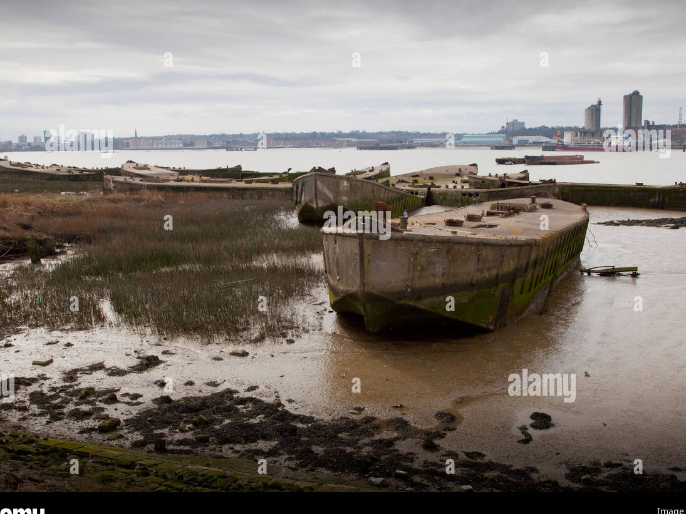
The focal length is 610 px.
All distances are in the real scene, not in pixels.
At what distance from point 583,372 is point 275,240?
13.1m

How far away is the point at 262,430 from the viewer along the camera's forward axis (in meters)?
7.84

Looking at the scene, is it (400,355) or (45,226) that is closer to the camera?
(400,355)

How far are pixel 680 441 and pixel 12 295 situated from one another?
44.9 ft

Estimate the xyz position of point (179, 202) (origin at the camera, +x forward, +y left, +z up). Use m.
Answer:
(32.62, 8.62, 2.88)

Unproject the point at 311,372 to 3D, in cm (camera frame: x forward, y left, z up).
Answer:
(1019, 53, -190)

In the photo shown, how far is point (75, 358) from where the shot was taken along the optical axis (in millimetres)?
10709

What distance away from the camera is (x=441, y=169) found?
150 feet

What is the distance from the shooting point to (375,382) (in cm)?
971

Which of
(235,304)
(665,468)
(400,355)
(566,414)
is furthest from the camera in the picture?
(235,304)

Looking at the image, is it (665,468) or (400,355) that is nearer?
(665,468)

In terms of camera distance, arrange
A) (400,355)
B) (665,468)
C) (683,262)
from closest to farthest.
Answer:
(665,468) < (400,355) < (683,262)

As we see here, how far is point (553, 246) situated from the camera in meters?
14.3

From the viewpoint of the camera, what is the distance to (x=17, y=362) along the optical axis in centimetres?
1042

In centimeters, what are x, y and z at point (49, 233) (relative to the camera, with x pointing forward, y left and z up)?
(2175, 1025, 84)

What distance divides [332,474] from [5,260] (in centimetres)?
1620

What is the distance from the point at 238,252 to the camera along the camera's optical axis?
19236 millimetres

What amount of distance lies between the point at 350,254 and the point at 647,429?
5.57 meters

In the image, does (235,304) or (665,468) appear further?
(235,304)

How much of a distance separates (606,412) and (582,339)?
12.4 ft

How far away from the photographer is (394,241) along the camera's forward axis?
10886 mm

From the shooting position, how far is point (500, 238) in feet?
38.4
